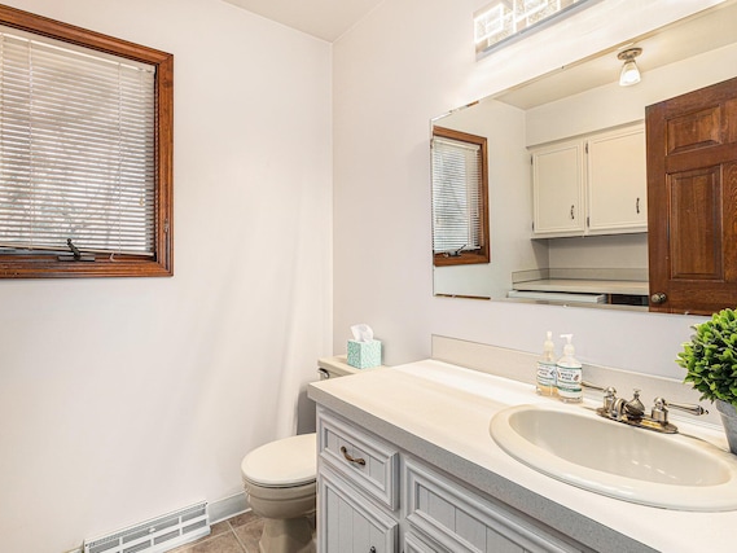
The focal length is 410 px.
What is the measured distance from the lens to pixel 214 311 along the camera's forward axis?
78.3 inches

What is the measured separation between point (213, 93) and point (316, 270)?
40.7 inches

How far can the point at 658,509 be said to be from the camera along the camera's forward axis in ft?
2.16

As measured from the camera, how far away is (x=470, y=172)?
5.24ft

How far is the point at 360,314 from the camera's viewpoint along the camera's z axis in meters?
2.18

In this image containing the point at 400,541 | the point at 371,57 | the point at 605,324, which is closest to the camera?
the point at 400,541

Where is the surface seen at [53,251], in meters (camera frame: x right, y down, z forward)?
(-1.26, -0.10, 1.62)

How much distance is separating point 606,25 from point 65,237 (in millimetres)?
2055

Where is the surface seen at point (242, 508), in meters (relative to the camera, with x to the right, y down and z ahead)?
(-0.64, 1.17, 2.06)

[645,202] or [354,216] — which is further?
[354,216]

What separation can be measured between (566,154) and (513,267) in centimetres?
40

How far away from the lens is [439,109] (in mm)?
1716

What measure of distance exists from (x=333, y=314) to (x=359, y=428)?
126 centimetres

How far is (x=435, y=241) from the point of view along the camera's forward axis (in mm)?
1740

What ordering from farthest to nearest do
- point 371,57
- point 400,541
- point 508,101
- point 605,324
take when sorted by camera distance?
point 371,57 > point 508,101 > point 605,324 > point 400,541

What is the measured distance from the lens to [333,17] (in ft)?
7.02

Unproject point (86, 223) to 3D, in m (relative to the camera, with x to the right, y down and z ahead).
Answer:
(-1.17, -0.22, 1.69)

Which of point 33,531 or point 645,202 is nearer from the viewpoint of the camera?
point 645,202

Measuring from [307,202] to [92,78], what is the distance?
1.09 meters

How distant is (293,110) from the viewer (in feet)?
7.39

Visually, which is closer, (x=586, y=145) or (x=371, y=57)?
(x=586, y=145)

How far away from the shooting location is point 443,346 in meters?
1.69

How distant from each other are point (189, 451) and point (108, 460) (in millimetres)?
330
